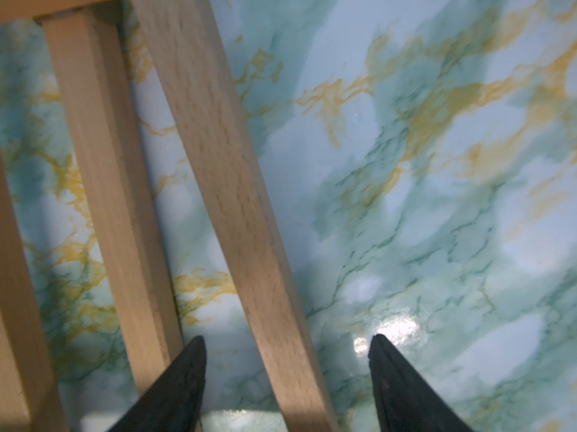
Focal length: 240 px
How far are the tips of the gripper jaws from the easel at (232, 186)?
I estimate 6.3 cm.
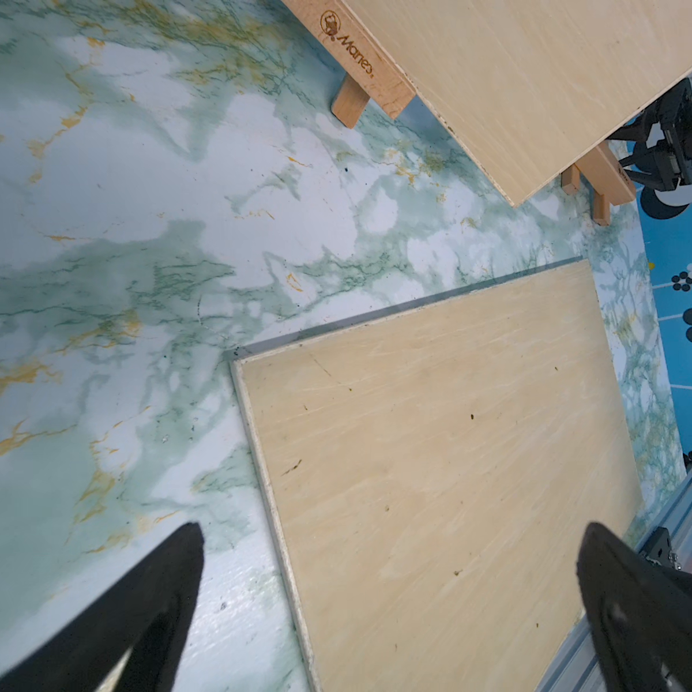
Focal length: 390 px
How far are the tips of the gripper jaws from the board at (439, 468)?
I estimate 19.2 cm.
